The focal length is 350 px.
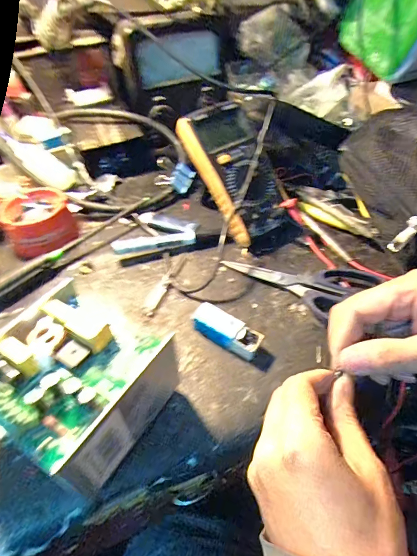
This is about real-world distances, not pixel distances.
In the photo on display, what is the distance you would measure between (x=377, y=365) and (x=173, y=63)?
54.3 cm

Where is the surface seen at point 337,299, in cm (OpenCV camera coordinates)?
(13.2, 2.2, 35.6)

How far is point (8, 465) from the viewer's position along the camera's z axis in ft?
0.87

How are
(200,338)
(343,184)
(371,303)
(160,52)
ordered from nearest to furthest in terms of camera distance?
(371,303)
(200,338)
(343,184)
(160,52)

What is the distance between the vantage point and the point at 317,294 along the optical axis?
36.3 cm

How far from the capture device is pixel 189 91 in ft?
1.90

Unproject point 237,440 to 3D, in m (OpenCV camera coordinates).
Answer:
(0.024, 0.134, 0.285)

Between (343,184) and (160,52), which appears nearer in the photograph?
(343,184)

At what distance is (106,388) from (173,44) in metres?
0.53

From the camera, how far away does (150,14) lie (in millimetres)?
512

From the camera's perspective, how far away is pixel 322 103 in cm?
44.4

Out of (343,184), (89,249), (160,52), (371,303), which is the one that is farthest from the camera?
(160,52)

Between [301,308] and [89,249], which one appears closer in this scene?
[301,308]

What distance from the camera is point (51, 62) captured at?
0.60 meters

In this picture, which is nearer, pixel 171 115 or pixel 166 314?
pixel 166 314

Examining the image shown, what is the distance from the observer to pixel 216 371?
31.9 cm

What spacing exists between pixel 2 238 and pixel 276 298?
36.5 cm

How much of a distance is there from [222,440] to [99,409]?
0.11 metres

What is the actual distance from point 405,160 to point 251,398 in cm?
30.2

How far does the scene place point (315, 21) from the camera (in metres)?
0.55

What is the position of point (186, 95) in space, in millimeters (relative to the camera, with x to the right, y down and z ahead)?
(-37, -307, 584)

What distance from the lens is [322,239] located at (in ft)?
1.40

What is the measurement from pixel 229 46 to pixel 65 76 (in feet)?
0.97
